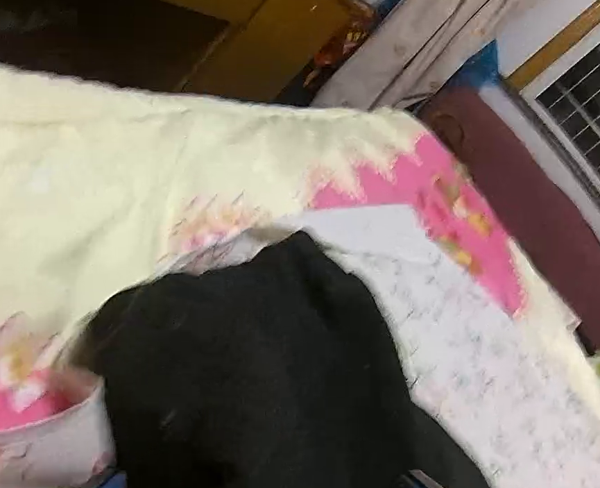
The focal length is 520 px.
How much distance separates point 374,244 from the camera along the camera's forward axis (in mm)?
432

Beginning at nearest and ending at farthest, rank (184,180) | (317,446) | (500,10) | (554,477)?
(317,446)
(184,180)
(554,477)
(500,10)

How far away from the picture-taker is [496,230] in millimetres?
926

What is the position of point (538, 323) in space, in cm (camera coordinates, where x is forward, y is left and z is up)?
(72.7, -36.3, -10.4)

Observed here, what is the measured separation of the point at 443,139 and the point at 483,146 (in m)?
0.187

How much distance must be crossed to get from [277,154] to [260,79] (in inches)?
34.17

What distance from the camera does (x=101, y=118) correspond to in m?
0.225

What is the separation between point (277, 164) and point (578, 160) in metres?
2.198

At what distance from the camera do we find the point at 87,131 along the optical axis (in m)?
0.211

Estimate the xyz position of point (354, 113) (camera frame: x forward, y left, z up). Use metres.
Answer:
(0.774, -0.082, 0.200)

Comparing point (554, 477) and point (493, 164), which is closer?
point (554, 477)

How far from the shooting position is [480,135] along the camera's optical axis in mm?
2095

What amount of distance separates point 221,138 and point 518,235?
2.003 m

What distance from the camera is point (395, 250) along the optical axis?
1.532 feet

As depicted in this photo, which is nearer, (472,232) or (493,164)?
(472,232)

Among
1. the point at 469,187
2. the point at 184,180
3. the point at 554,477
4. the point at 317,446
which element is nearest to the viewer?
the point at 317,446

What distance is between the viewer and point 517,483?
0.340 metres

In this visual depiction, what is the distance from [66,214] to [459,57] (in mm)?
2131

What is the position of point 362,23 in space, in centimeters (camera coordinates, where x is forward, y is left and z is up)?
(199.2, -26.0, 91.3)

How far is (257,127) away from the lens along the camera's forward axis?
39.0cm

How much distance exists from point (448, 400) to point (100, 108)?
284 millimetres

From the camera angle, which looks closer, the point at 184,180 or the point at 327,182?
the point at 184,180

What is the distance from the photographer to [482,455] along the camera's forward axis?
1.068 feet
